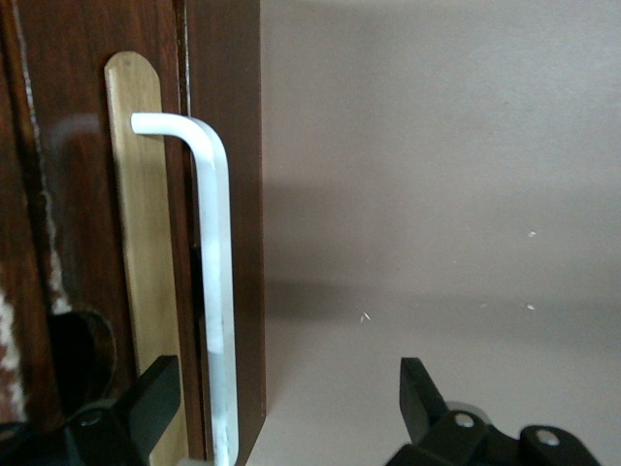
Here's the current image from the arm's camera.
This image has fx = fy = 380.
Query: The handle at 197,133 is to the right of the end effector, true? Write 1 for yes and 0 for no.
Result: 0
